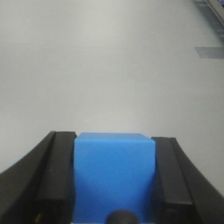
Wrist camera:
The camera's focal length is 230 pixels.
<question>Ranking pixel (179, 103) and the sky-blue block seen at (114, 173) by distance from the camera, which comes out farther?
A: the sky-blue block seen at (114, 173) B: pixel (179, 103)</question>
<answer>B</answer>
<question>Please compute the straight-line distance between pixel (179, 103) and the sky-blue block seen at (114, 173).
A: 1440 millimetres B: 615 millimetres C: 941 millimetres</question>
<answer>A</answer>
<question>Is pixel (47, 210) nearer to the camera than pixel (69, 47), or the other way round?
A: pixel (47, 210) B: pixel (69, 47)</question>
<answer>A</answer>
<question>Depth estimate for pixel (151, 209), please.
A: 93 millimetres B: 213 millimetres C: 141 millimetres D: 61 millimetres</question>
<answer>A</answer>
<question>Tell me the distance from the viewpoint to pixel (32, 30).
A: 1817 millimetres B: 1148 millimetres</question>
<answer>A</answer>
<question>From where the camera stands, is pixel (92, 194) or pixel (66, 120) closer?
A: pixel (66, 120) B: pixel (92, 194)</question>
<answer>B</answer>
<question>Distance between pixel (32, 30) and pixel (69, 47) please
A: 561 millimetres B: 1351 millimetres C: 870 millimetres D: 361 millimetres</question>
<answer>D</answer>
